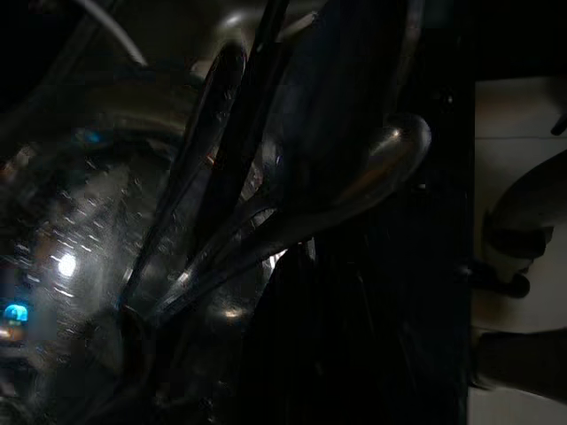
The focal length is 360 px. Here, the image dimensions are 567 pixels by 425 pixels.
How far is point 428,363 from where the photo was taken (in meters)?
0.169

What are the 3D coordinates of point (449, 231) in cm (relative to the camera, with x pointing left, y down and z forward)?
(-9.3, 0.9, 19.5)

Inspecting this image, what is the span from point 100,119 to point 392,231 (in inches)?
6.60

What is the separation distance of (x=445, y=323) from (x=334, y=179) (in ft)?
0.449

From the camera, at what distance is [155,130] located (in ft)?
0.564

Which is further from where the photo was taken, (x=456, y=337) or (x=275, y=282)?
(x=456, y=337)

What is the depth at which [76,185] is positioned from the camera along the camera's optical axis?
170 mm

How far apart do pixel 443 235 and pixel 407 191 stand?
0.111 feet

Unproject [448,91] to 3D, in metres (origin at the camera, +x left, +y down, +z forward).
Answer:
(-0.113, -0.083, 0.237)

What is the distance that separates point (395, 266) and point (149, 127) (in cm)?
14.7

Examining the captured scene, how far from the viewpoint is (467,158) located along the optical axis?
21.2 cm

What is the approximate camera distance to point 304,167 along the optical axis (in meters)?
0.076

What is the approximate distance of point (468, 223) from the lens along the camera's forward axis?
194mm

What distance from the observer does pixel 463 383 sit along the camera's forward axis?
0.161 meters

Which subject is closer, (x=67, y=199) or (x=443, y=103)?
(x=67, y=199)

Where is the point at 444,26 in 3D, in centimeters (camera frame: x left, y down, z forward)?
(-12.3, -14.2, 26.4)

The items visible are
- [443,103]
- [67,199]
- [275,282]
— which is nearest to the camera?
[275,282]

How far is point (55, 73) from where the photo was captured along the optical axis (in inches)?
16.13

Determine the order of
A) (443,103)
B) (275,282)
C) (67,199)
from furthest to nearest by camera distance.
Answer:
(443,103) > (67,199) > (275,282)

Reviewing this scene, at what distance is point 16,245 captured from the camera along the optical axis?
0.541 feet

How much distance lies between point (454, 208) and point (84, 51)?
0.447m

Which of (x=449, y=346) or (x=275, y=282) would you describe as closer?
(x=275, y=282)
